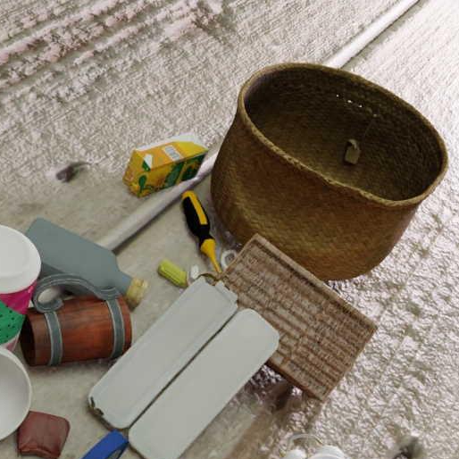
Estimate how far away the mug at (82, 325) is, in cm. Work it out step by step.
Endpoints: (20, 336), (131, 336)
True size ≈ 12.6 cm
Size in the image = 131 - 20 = 111 px
Focal length ≈ 820 px
Distance from the camera = focal length × true size / size in the image = 820 × 12.6 / 111 = 93.1 cm
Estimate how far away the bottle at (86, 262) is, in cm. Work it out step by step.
Endpoints: (25, 231), (147, 288)
True size ≈ 16.7 cm
Size in the image = √((147 - 25)² + (288 - 231)²) = 135 px
Distance from the camera = focal length × true size / size in the image = 820 × 16.7 / 135 = 101.4 cm
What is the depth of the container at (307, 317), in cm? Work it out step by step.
Endpoints: (224, 270), (349, 370)
True size ≈ 19.7 cm
Size in the image = √((349 - 224)² + (370 - 270)²) = 160 px
Distance from the camera = focal length × true size / size in the image = 820 × 19.7 / 160 = 101.0 cm
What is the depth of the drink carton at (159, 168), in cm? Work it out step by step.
Endpoints: (122, 178), (207, 150)
True size ≈ 12.8 cm
Size in the image = √((207 - 122)² + (178 - 150)²) = 89 px
Distance from the camera = focal length × true size / size in the image = 820 × 12.8 / 89 = 117.9 cm
